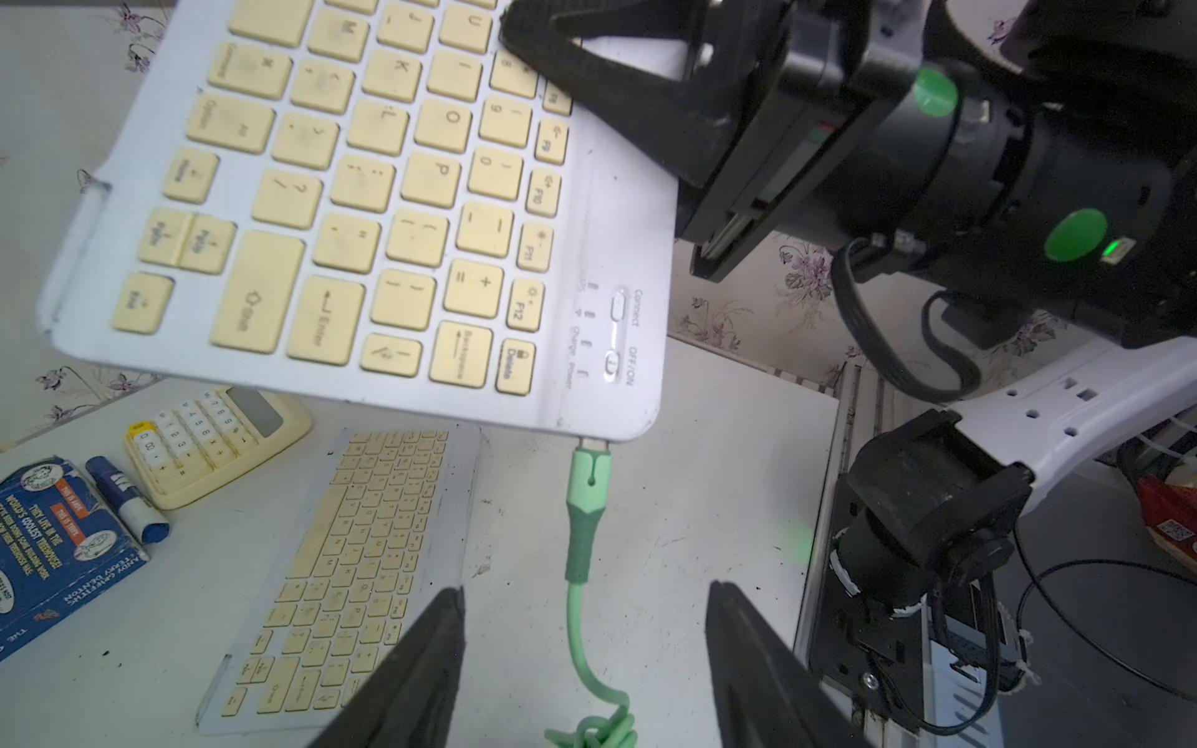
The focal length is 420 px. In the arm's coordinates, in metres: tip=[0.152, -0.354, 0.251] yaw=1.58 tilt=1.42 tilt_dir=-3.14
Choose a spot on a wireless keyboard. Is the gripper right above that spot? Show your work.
Wireless keyboard: at (361, 193)
Going straight down, the gripper lands: below the picture
Error right in the picture ≈ -0.063 m
Error up in the picture ≈ 0.068 m
Picture right, in the arm's axes = (cos(yaw), sin(yaw)) = (cos(1.58), sin(1.58)) = (-0.009, 1.000)
Picture up, in the arm's axes = (-sin(yaw), cos(yaw)) = (-1.000, -0.009)
Move = error right * picture right + error up * picture up = -0.063 * (-0.009, 1.000) + 0.068 * (-1.000, -0.009) = (-0.067, -0.064) m
Goal = tip + move = (0.152, -0.354) + (-0.067, -0.064) = (0.085, -0.418) m
Distance to move = sqrt((-0.067)^2 + (-0.064)^2) = 0.093 m
Lined up (within 0.02 m)? 0.093 >= 0.02, so no
